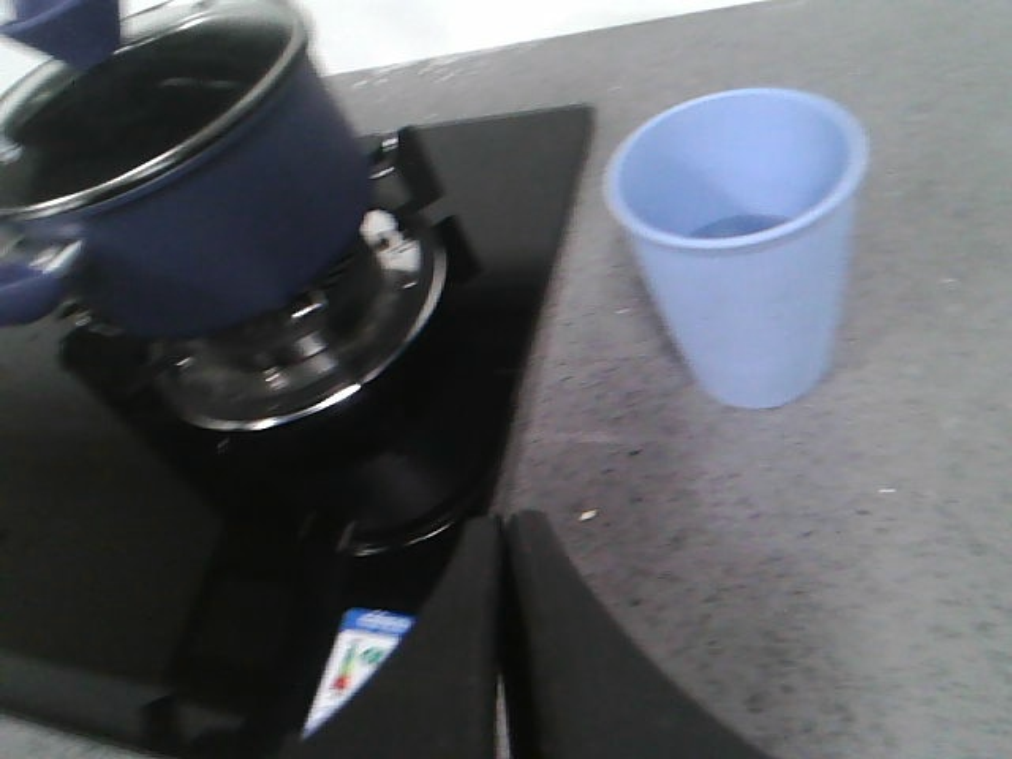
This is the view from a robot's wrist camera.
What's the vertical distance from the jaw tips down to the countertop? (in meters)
0.168 metres
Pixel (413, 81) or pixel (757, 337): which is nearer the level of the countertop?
Pixel (413, 81)
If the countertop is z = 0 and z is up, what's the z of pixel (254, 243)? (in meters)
0.107 metres
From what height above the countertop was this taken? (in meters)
0.273 metres
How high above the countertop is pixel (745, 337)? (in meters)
0.056 metres
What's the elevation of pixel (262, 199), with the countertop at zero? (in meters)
0.120 metres
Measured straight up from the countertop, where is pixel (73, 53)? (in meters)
0.180 metres
